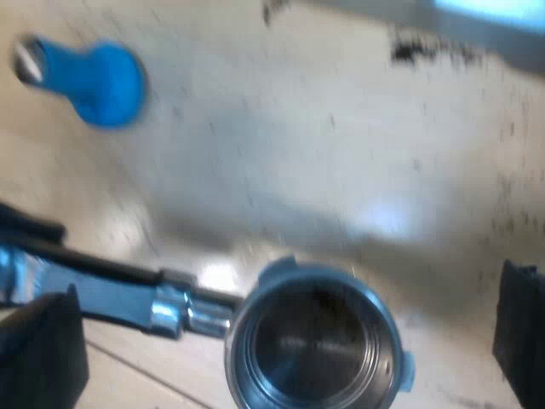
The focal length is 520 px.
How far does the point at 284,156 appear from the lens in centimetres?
30.3

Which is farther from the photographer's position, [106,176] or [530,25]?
[106,176]

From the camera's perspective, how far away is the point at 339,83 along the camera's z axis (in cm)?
29.3

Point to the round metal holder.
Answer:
(310,346)

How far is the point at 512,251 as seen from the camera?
10.63 inches

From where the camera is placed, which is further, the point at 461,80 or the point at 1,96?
the point at 1,96

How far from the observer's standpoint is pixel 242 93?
12.18 inches

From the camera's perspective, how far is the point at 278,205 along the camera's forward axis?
0.30 m

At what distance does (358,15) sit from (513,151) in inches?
4.37

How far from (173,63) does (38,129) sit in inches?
4.17

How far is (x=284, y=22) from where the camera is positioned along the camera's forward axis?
301mm

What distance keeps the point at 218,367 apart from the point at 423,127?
183 millimetres

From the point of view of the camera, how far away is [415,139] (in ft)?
0.93

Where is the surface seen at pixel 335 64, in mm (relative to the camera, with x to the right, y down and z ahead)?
(31, -84, 294)

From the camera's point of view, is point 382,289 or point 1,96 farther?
point 1,96

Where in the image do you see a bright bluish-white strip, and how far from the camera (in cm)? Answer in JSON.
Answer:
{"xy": [484, 14], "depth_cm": 27.1}

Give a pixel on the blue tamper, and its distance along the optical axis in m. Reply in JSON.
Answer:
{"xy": [103, 80], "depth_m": 0.307}

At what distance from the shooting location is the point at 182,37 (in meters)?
0.32

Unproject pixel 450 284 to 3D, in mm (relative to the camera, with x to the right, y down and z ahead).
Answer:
(91, 37, 278)

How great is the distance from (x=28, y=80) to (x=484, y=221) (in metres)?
0.25
